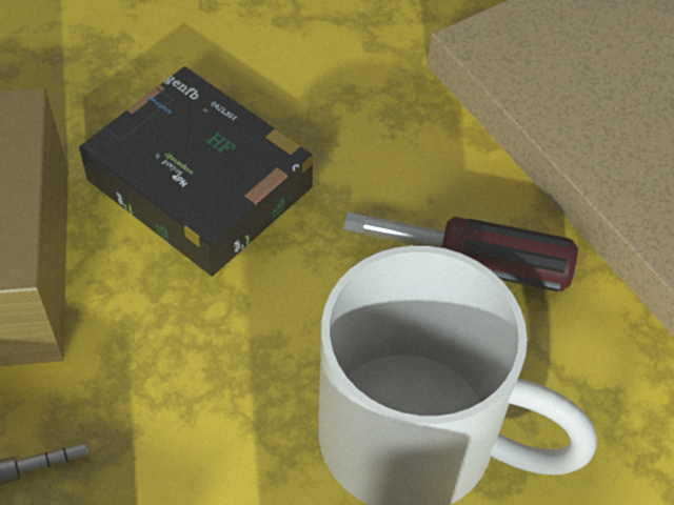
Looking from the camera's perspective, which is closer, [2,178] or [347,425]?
[347,425]

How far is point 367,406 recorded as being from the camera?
394 millimetres

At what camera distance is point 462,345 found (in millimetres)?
475

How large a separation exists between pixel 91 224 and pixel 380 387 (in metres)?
0.165

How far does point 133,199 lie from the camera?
529 mm

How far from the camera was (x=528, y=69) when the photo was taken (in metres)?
0.572

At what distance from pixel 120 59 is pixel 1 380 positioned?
0.199 metres

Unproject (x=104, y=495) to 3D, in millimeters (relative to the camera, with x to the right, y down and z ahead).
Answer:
(-97, 101, 463)

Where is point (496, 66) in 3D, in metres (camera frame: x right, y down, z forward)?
(0.082, -0.096, 0.573)

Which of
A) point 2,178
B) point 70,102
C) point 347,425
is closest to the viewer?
point 347,425

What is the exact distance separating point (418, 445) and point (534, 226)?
178mm

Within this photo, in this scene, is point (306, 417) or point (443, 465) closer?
point (443, 465)

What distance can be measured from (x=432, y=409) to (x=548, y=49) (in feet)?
0.693

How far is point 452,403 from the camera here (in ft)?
1.597

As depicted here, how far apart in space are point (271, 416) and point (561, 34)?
260 mm

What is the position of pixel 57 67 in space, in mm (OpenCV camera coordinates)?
(-151, -100, 598)

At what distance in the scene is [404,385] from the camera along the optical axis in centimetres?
49.1

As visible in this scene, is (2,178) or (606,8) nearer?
(2,178)

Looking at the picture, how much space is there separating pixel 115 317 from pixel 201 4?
208 mm

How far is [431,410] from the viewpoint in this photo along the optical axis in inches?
19.07

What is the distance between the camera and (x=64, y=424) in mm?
480

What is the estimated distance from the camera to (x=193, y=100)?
0.551 metres

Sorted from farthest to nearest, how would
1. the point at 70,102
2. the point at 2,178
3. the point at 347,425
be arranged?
the point at 70,102 > the point at 2,178 > the point at 347,425
